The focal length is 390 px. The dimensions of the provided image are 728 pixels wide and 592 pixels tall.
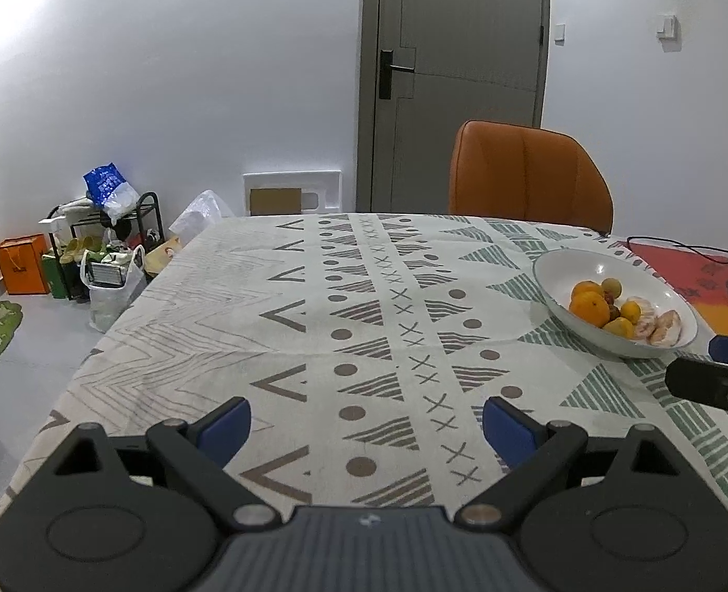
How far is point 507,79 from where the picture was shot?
5.028 ft

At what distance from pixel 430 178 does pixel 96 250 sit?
165.6cm

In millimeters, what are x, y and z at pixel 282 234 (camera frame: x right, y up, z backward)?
(-116, 88, -539)

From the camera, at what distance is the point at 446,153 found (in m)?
1.709

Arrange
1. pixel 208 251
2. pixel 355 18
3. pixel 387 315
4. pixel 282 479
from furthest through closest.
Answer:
pixel 355 18, pixel 208 251, pixel 387 315, pixel 282 479

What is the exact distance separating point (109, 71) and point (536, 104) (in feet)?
6.874

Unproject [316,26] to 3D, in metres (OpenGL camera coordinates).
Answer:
(-0.212, 1.178, -1.391)

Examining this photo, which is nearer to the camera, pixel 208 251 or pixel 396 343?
pixel 396 343

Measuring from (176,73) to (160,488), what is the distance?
1.921 metres

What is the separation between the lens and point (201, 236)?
0.538m

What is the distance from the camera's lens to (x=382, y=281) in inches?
16.06

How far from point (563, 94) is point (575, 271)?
1.460m

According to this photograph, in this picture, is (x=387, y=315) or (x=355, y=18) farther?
(x=355, y=18)

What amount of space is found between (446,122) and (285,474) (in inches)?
68.62

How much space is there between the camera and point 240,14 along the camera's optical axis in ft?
4.353

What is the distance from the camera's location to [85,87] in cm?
136.3

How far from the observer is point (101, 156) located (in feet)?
5.115

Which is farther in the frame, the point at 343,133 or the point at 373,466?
the point at 343,133

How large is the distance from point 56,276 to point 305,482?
219.1 centimetres

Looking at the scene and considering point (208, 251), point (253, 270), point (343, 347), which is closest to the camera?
point (343, 347)

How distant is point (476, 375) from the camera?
0.298 metres

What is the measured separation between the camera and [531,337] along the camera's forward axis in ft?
1.117

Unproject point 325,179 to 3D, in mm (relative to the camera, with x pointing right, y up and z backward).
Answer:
(-178, 535, -1725)
